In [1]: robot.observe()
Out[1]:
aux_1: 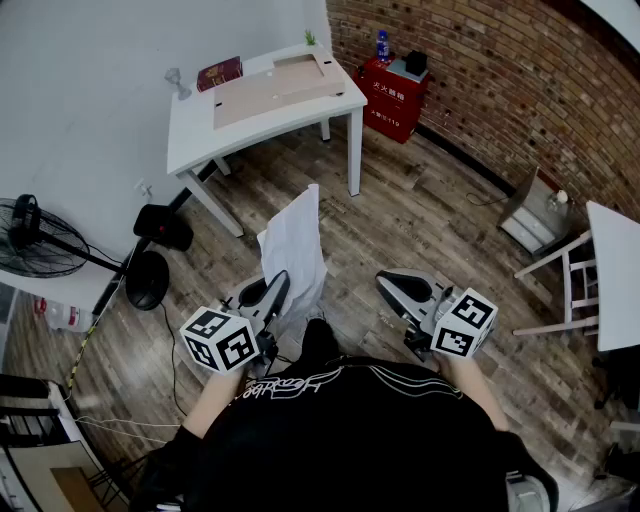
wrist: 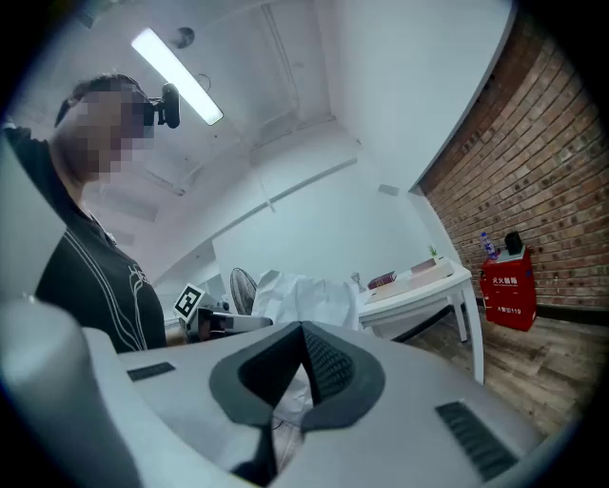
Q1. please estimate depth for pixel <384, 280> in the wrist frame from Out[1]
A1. About 1.00 meters.

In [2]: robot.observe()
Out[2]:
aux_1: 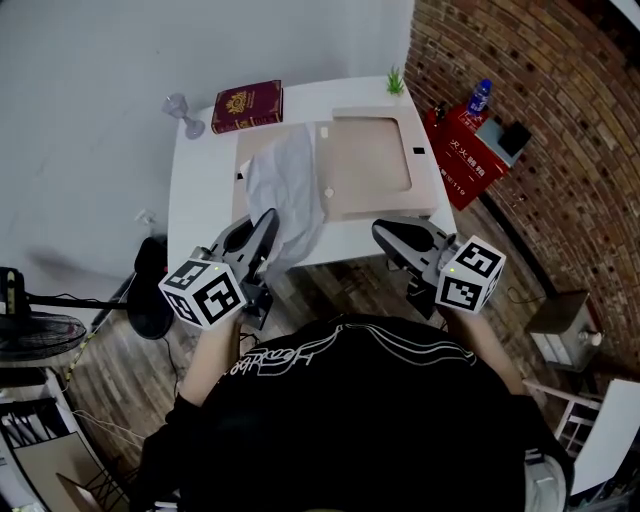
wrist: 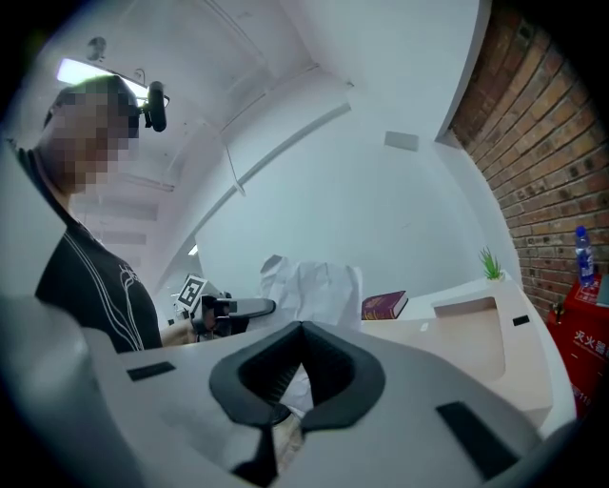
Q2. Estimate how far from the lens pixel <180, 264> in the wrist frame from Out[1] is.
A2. About 1.92 meters.

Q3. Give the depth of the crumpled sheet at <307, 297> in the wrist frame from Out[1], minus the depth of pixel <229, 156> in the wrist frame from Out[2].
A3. -1.06 meters.

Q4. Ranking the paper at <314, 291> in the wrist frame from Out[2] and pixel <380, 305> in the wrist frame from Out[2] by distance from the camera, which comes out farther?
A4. Pixel <380, 305> in the wrist frame from Out[2].

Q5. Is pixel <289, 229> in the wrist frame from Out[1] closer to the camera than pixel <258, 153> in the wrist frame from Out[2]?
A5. No.

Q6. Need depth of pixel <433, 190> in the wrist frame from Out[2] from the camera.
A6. About 0.68 meters.

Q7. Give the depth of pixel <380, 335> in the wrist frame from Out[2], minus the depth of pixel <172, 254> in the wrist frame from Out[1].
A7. -1.49 meters.

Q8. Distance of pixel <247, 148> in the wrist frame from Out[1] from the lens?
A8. About 1.87 meters.

